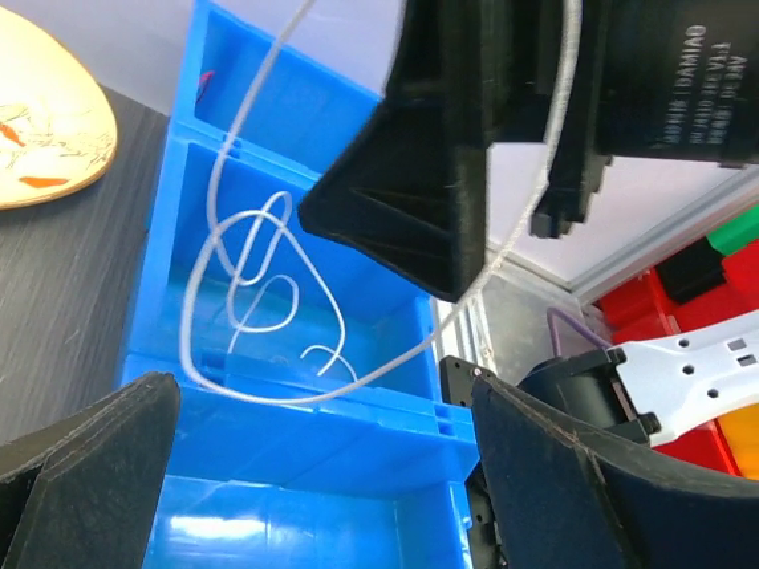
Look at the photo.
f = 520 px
Q: With the blue bin at (309, 520) as the goal, is the required motion of the tan disc at (13, 125) to the left or to the right in the image?
A: right
Q: The tan disc at (13, 125) stays where it is. Does the blue bin at (309, 520) need to move up or down in the image to get there?
A: up
Q: Moving forward 2 cm, would the gripper's fingertips stop short of the blue bin at (309, 520)? True or false?
A: True
